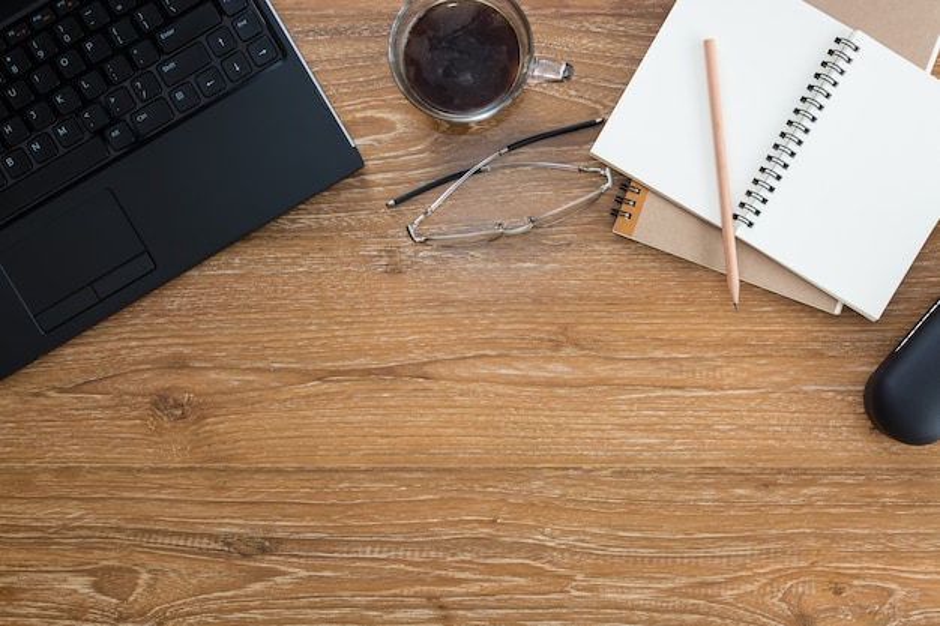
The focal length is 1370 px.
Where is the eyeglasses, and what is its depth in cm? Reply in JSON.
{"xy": [491, 167], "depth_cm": 90.3}
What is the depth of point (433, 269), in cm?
90.3
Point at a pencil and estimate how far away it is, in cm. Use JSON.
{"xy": [723, 168], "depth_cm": 88.0}
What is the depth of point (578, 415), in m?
0.898
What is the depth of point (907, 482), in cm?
89.1
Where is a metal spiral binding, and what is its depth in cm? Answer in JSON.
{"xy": [796, 129], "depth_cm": 88.3}
